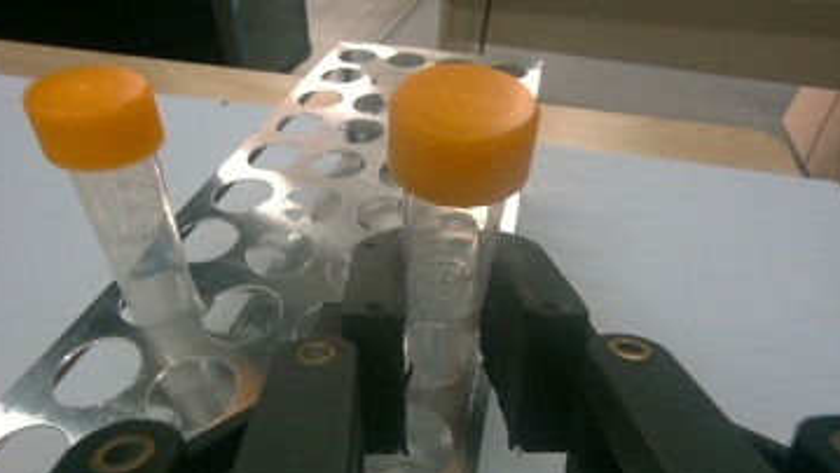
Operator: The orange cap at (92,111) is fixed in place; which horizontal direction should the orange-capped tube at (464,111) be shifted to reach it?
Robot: Left.
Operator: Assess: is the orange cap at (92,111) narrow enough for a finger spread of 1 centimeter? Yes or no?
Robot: No.
